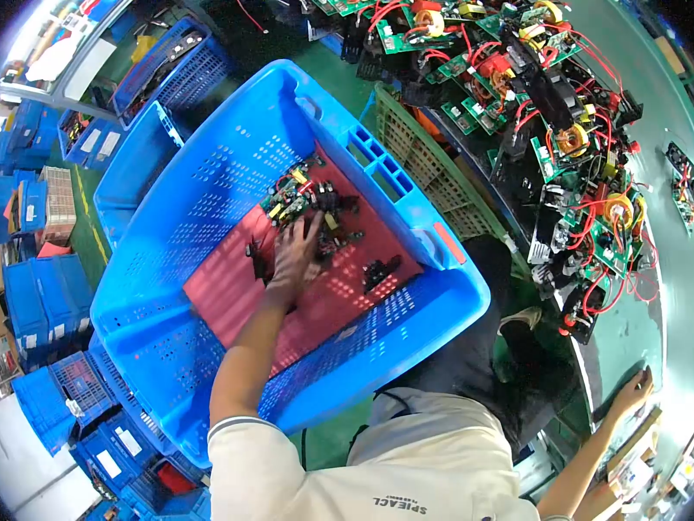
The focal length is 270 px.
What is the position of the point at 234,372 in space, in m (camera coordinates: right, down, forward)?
(-0.153, 0.150, 0.316)

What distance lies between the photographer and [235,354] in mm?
332

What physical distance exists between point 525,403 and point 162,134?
1.34 metres

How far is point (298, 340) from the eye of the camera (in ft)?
1.92

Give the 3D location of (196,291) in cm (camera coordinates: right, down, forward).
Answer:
(-38.3, 7.4, 60.3)

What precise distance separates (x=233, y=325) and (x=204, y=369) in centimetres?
14.2

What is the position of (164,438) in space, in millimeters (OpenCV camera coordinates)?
(-350, 330, 332)

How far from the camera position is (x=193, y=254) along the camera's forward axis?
20.89 inches

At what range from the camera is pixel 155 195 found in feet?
1.00

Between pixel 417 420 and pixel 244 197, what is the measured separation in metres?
0.52

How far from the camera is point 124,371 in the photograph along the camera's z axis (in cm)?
35.4

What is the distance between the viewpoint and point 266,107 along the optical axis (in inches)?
12.37

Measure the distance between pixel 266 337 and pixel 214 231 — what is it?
0.912ft

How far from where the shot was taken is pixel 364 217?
0.53 metres

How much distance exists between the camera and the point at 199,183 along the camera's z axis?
35.7cm

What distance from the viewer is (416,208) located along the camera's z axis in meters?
0.25
